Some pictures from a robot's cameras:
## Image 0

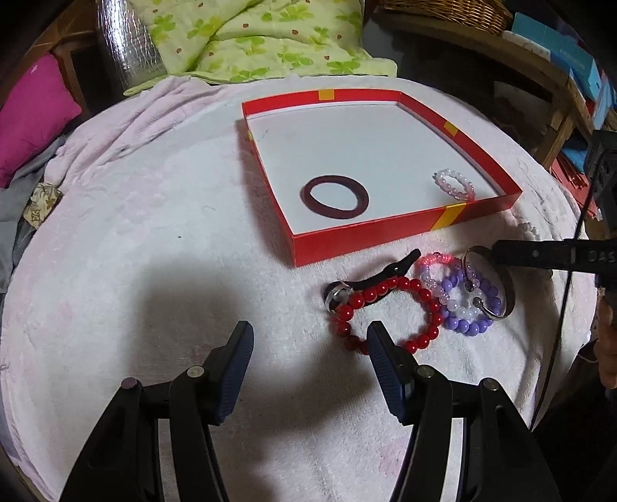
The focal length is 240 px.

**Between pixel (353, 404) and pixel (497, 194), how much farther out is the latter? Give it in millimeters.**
87

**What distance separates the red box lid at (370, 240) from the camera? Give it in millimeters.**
156

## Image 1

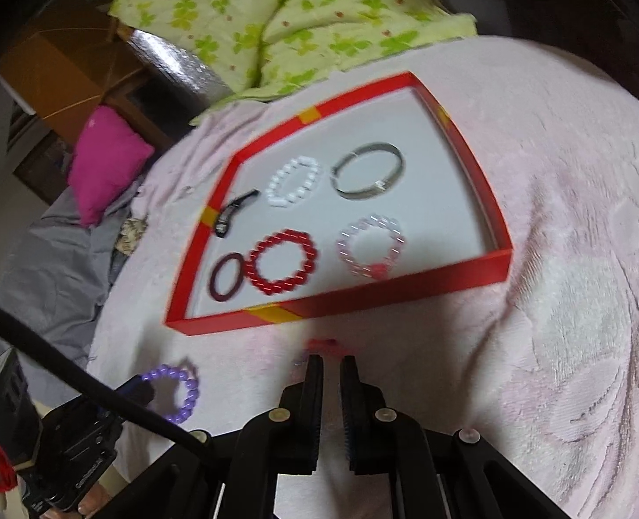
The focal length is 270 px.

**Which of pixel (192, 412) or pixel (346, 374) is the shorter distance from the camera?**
pixel (346, 374)

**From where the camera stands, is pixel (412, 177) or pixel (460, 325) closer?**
pixel (460, 325)

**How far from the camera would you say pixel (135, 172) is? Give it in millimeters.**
702

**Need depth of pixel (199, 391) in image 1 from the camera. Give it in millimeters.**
193

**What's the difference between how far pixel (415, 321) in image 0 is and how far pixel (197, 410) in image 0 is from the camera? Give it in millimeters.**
84

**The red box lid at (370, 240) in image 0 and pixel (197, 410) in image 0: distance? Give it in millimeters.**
139

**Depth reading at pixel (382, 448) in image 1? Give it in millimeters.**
61

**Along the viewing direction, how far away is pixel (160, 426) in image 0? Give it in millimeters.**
105

